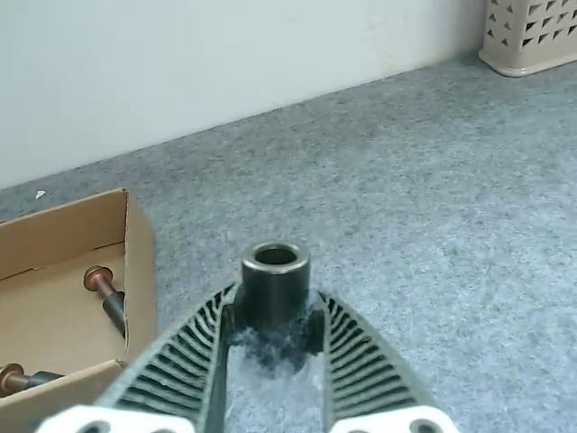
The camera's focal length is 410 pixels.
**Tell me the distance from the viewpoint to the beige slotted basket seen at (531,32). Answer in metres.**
0.387 m

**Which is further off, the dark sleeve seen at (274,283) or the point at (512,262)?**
The point at (512,262)

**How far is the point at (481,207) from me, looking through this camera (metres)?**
0.308 m

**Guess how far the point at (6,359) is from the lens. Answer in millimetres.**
284 mm

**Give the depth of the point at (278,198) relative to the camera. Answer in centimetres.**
35.3 cm

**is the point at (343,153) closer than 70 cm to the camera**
Yes

